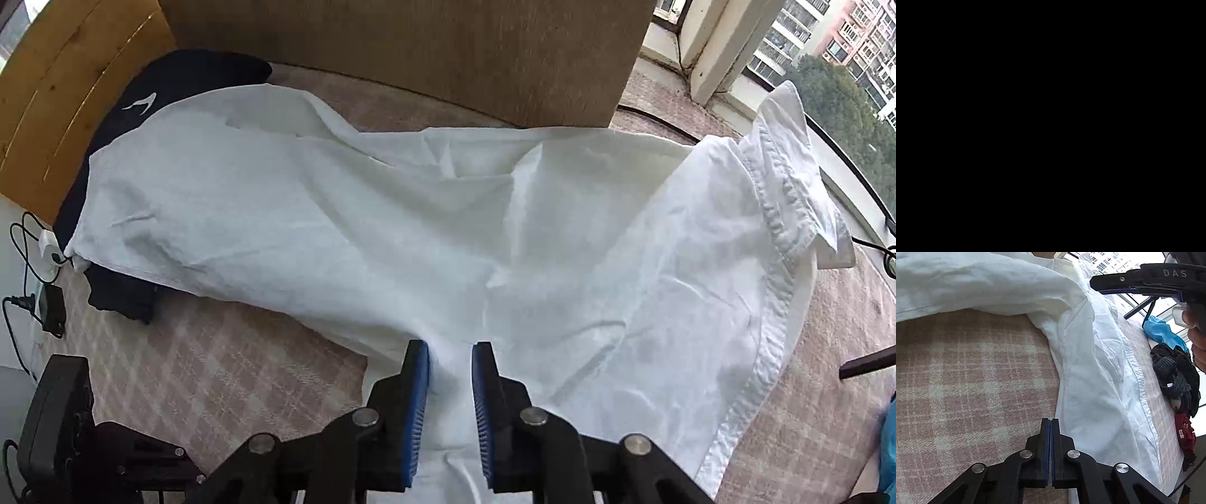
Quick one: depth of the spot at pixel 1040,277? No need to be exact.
13 centimetres

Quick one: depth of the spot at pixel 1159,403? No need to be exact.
36 centimetres

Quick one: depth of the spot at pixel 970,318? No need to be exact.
13 centimetres

